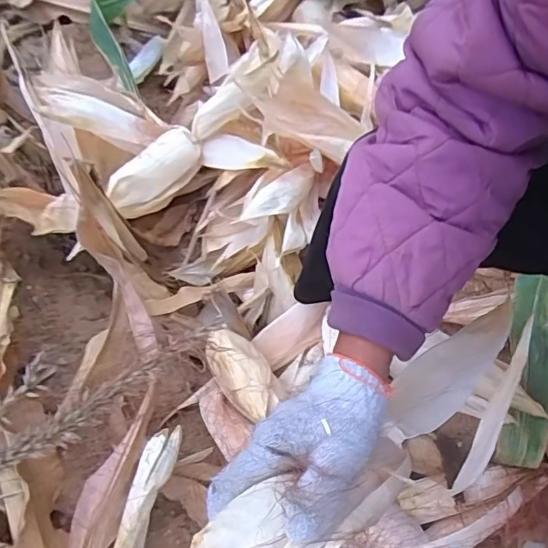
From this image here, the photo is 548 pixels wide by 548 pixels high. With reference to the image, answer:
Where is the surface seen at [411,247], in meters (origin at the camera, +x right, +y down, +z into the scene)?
(0.088, -0.014, 0.308)

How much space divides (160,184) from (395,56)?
1.521 ft

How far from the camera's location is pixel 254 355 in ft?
2.29

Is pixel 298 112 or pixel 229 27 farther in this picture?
pixel 229 27

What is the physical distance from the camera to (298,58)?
749 mm

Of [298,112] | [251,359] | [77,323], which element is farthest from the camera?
[77,323]

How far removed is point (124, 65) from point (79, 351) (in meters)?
0.55

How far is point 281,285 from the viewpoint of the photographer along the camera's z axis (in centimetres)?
79.0

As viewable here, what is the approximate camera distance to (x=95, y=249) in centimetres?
67.0

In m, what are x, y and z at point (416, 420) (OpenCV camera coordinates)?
(0.128, 0.132, 0.405)

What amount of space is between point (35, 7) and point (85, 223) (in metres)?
0.87

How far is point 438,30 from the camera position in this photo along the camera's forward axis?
1.003 feet

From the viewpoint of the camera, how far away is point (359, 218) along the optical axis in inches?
12.77

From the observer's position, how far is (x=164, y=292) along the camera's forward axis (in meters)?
0.86

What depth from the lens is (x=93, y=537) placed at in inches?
20.72

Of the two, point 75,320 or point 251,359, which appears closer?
point 251,359

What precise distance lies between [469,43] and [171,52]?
35.85 inches

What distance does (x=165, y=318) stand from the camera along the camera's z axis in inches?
32.37

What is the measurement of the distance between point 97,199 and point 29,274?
0.838 ft

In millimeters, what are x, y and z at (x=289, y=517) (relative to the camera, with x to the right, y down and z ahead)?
(8, 130, 241)

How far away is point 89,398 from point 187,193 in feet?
2.43

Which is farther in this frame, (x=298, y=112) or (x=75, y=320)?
(x=75, y=320)

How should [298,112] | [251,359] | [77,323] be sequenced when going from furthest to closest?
[77,323] > [298,112] > [251,359]
